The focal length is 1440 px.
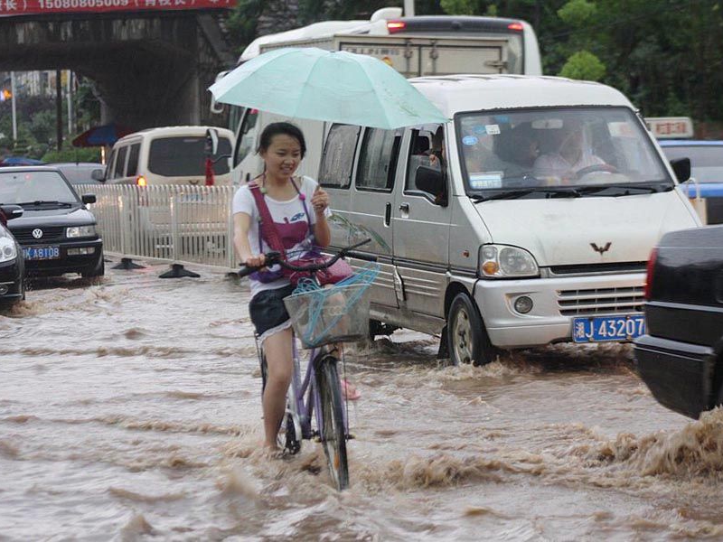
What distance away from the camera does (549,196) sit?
32.5ft

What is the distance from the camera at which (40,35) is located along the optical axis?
40540 millimetres

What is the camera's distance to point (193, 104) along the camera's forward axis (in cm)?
4243

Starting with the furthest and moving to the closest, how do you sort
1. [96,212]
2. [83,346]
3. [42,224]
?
[96,212]
[42,224]
[83,346]

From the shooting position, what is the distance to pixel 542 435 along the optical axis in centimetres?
769

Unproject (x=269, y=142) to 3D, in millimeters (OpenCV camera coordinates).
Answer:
(-414, -581, 6491)

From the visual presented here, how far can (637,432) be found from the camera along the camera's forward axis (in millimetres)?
7676

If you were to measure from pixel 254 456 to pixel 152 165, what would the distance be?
1630 cm

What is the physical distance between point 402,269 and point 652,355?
421 cm

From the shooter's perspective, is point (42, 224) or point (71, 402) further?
point (42, 224)

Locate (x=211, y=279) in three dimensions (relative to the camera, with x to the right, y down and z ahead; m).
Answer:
(-2.10, 0.12, 20.07)

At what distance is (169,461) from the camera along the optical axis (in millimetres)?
7349

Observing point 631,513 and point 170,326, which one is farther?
point 170,326

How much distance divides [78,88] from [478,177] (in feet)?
206

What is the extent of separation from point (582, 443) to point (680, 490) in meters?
1.17

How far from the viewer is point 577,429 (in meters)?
7.70

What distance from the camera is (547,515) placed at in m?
5.98

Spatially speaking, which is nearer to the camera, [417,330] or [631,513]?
[631,513]

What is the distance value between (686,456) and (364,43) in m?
9.27

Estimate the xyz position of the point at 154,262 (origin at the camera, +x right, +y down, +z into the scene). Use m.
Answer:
(-3.06, -0.13, 21.23)

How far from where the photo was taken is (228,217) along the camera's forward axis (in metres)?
19.3

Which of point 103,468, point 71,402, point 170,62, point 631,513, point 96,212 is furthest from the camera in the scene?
point 170,62

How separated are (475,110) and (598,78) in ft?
63.2
